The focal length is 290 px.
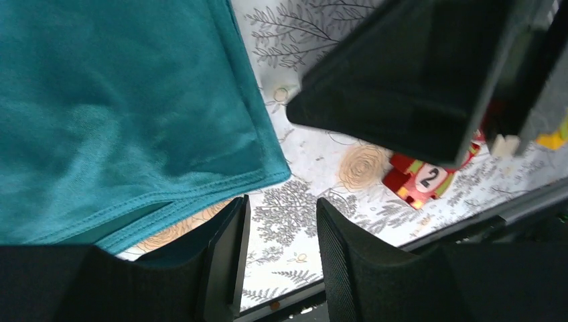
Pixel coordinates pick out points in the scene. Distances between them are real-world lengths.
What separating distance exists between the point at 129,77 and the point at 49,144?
0.050 meters

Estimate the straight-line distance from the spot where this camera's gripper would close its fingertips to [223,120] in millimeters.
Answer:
54

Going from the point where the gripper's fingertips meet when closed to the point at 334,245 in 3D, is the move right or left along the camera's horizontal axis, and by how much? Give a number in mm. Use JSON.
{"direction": "right", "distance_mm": 17}

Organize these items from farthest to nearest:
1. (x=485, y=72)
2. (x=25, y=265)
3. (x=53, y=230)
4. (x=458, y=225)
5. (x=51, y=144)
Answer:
(x=458, y=225) → (x=53, y=230) → (x=51, y=144) → (x=485, y=72) → (x=25, y=265)

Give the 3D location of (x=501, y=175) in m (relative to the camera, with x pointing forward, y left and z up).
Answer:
(0.285, -0.216, -0.011)

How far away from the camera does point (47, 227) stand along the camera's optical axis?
0.155 m

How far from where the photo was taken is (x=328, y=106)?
13.1cm

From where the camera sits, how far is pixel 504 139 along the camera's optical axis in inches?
4.07

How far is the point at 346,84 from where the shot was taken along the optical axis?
0.121 metres

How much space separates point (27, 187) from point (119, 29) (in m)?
0.091

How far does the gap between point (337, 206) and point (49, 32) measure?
0.651 feet

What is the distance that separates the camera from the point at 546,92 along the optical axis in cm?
9.2

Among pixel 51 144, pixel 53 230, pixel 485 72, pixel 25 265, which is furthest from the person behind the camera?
pixel 53 230

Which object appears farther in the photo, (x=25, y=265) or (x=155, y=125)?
(x=155, y=125)

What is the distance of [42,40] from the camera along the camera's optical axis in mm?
118

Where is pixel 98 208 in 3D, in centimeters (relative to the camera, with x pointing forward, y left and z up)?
(16.0, 10.4, -2.5)

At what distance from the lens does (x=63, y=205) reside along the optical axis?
0.152m

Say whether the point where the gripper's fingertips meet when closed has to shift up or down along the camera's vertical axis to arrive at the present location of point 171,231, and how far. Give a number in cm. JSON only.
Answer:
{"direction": "down", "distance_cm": 2.5}

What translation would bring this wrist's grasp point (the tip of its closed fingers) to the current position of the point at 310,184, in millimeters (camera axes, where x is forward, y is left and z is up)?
(59, -20, 4)

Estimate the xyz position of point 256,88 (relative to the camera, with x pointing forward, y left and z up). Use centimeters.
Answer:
(15.6, 1.6, 4.1)

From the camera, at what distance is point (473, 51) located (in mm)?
95

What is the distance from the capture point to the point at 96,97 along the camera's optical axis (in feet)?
0.439

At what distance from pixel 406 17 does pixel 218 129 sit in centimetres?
10.4

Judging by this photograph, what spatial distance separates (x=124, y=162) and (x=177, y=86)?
5.1cm

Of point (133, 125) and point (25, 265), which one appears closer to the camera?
point (25, 265)

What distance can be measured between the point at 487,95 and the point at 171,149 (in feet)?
0.466

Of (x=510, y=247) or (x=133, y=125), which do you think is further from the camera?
(x=133, y=125)
